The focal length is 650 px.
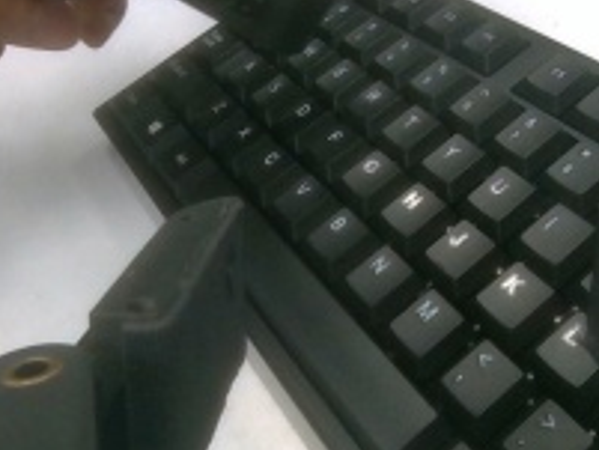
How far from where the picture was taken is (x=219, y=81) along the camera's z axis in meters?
0.24

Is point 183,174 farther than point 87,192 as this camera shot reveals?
No

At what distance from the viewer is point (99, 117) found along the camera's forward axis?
258 mm

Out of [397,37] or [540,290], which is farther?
[397,37]

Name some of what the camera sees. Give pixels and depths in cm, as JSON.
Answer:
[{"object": "keyboard", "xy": [445, 141], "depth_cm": 18.6}]

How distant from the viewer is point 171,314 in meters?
0.07

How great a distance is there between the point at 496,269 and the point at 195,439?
9.8cm

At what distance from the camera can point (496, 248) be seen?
0.15m

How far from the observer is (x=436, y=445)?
136mm

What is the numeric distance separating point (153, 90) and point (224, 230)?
174 mm

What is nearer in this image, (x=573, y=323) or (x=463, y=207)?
(x=573, y=323)

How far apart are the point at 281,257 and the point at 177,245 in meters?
0.09

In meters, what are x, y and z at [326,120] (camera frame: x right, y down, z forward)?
(0.009, -0.033, 0.205)

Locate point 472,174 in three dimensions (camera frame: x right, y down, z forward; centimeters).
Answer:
(4.7, -1.4, 17.2)

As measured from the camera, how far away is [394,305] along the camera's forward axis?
159 millimetres

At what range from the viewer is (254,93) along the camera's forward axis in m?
0.22

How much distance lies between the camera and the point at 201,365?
0.267ft

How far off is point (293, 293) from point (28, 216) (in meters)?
0.14
